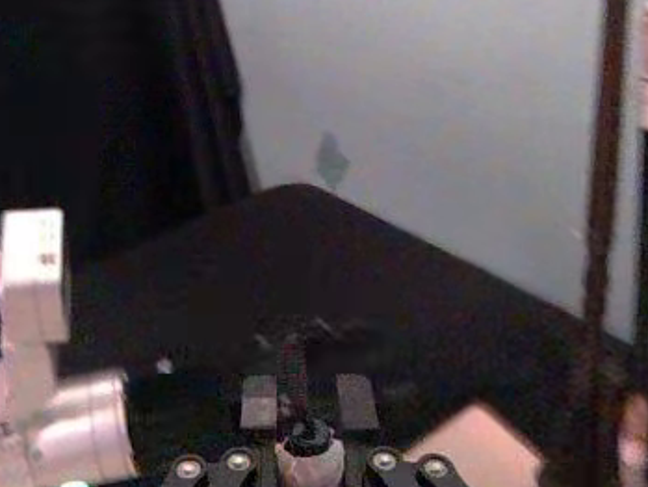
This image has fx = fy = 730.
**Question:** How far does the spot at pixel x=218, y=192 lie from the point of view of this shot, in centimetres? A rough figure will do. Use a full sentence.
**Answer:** The camera is separated from the spot at pixel x=218, y=192 by 102 centimetres.

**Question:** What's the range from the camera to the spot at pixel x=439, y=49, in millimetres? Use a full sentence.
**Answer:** The spot at pixel x=439, y=49 has a depth from the camera of 628 millimetres.

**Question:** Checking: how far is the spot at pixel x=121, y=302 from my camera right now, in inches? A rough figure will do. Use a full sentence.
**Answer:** The spot at pixel x=121, y=302 is at a depth of 29 inches.

